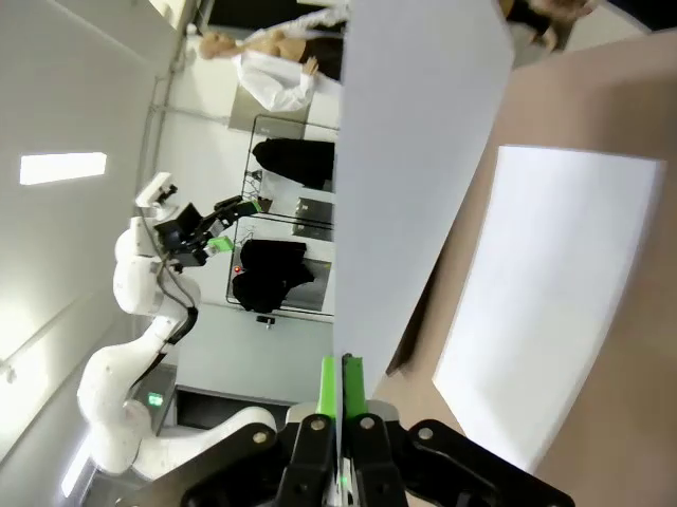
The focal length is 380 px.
Prompt: What is the distance between the camera and the point at (329, 132)? Use cm. No need to be exact.
Response: 417 cm

Prompt: Identify whichever of the point at (38, 200) and the point at (196, 232) lies farther from the camera.
Response: the point at (38, 200)

Prompt: What's the depth to the point at (515, 445)? Use cm. No need to be exact.
Response: 28 cm

Prompt: Estimate how far from the lens the point at (317, 71) is. Use cm. No need to be exact.
Response: 182 cm

Prompt: Distance between the point at (534, 262) and the point at (38, 200) please
Use cm. No need to be exact.
Response: 279 cm

Prompt: Work out how far the point at (538, 151) is from the camera's viewpoint. Use cm. No need to be exact.
Response: 32 cm

Prompt: depth of the point at (534, 262)
Use cm. No need to be exact.
Response: 31 cm

Prompt: Find the distance between the point at (196, 232) and the point at (515, 445). Use cm. No need to be exact.
Response: 53 cm

